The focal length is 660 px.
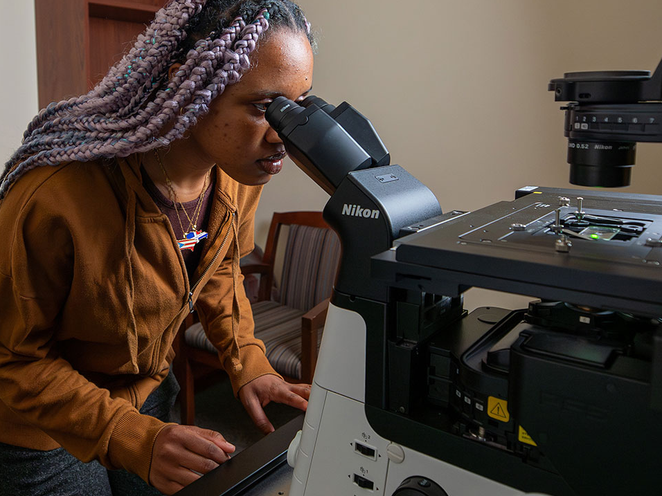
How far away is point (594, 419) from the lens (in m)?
0.51

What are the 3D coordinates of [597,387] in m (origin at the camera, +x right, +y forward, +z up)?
(0.19, 0.51, -0.10)

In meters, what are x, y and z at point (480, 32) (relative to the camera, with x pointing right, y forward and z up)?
(0.50, 2.32, 0.73)

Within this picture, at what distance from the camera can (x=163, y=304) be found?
3.31 ft

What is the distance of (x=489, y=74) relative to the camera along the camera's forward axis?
91.6 inches

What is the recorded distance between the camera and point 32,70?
2428 mm

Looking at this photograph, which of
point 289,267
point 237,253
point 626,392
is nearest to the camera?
point 626,392

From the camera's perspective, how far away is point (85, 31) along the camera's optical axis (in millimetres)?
2279

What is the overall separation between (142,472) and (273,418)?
6.92ft

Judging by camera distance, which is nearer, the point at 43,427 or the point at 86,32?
the point at 43,427

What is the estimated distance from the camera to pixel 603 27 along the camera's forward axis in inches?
81.9

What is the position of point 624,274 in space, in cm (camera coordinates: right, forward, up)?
(20, 49, -2)

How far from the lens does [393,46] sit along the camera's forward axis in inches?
100

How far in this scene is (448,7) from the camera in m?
2.38

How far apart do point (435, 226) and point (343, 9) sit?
2197 mm

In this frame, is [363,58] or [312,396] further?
[363,58]

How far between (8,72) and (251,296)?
1.29 meters

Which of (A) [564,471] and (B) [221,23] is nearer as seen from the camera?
(A) [564,471]

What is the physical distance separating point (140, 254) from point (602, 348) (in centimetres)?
65

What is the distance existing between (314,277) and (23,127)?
4.17ft

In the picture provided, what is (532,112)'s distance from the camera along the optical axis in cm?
226

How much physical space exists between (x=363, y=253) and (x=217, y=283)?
2.20 feet

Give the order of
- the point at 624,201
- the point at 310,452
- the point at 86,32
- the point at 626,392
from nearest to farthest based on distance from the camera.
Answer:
1. the point at 626,392
2. the point at 310,452
3. the point at 624,201
4. the point at 86,32
